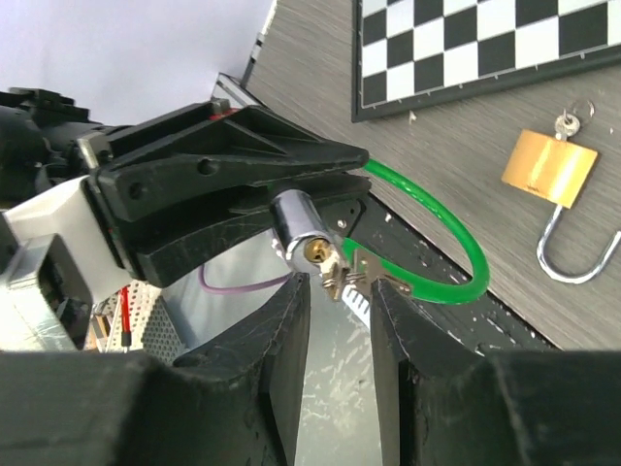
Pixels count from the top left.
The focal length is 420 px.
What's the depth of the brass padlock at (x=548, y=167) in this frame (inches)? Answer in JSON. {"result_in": 13.3}
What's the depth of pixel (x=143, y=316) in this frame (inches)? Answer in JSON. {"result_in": 34.3}
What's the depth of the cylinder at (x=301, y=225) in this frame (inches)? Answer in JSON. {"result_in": 6.6}
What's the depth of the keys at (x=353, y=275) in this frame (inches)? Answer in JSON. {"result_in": 6.3}
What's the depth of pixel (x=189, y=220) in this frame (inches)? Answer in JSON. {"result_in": 8.6}
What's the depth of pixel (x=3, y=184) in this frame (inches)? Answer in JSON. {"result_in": 8.9}
